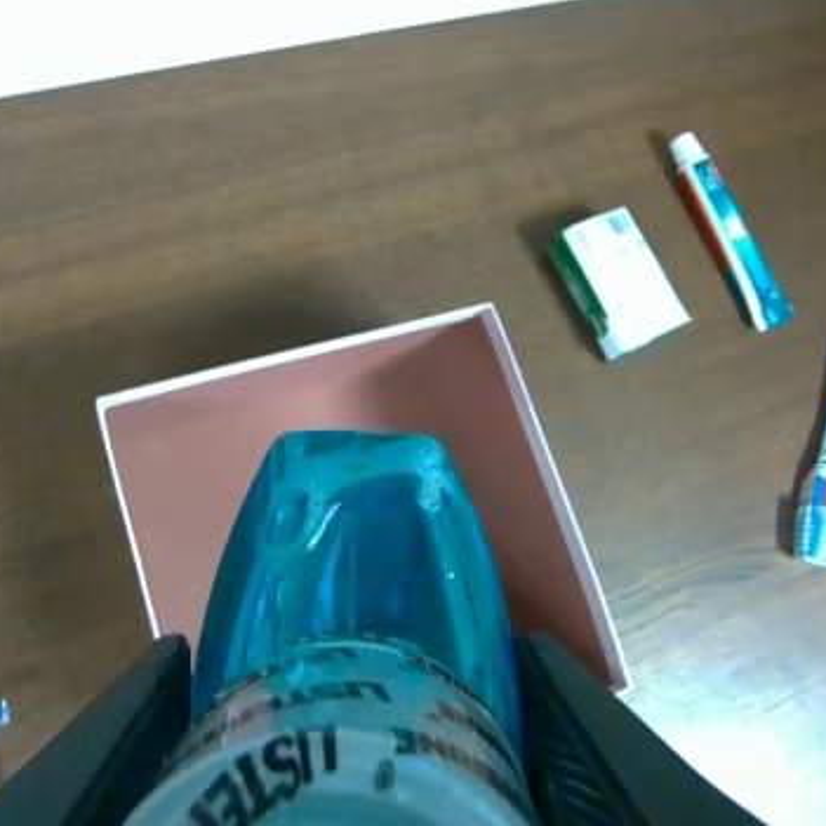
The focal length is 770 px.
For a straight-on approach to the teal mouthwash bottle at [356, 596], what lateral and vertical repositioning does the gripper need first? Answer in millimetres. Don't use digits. Zero millimetres to the right and seventeen millimetres up
